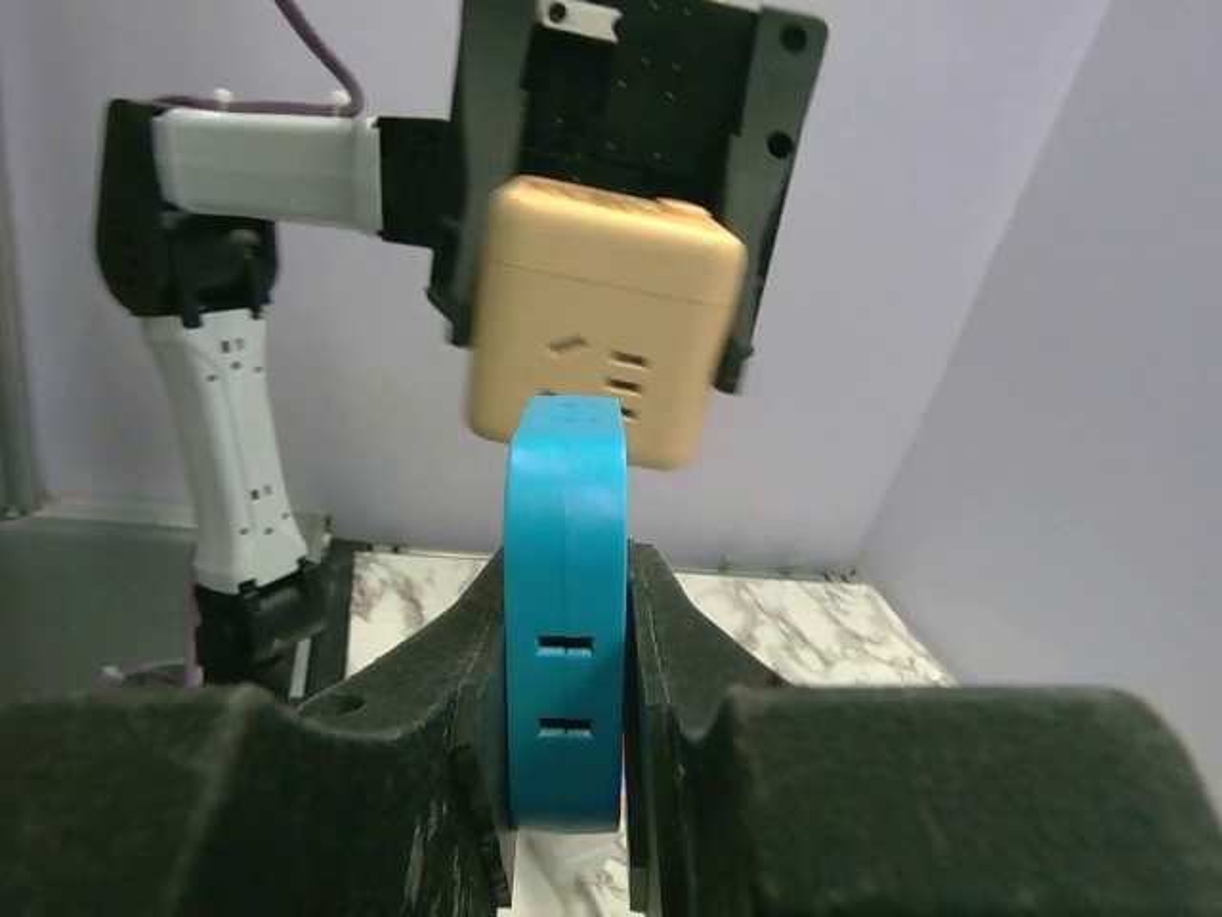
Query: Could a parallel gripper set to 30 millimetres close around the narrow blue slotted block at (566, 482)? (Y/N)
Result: Y
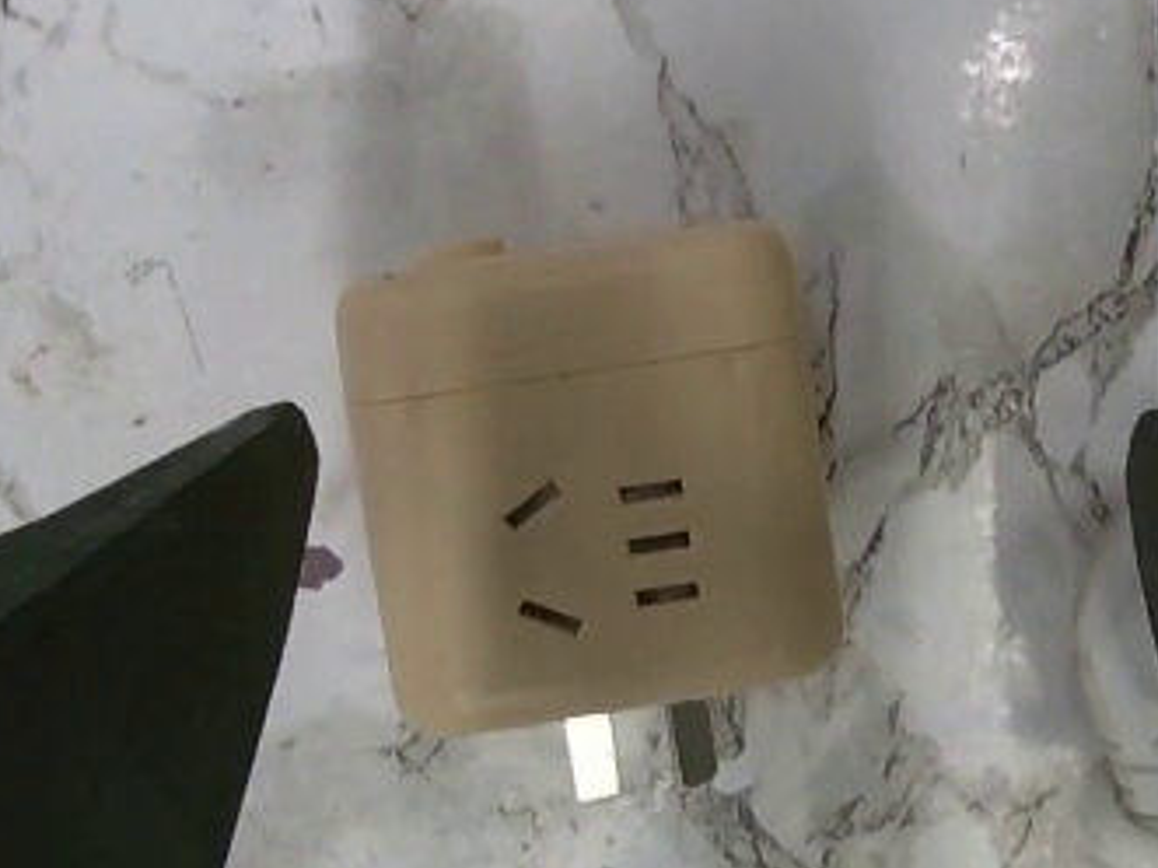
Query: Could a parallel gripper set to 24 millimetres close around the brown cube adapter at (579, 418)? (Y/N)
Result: N
